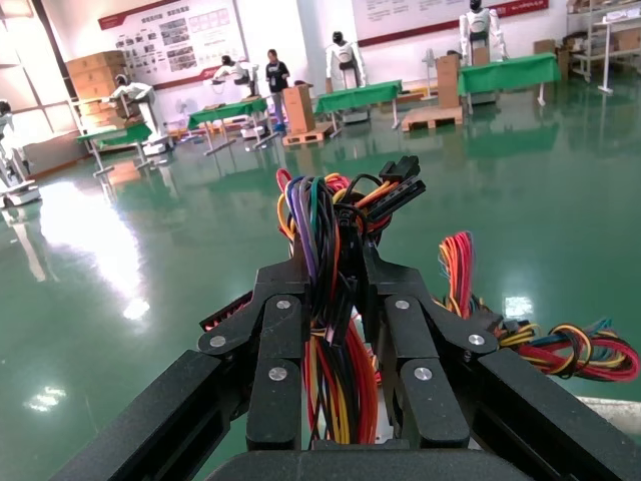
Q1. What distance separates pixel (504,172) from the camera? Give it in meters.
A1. 4.050 meters

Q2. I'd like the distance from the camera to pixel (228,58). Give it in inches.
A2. 336.8 inches

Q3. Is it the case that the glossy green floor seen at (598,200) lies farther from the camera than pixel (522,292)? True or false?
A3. True

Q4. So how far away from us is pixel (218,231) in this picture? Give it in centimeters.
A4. 379.7 centimeters

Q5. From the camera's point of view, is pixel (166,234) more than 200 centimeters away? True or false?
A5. True

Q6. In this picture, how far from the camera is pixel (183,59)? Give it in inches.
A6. 361.3 inches

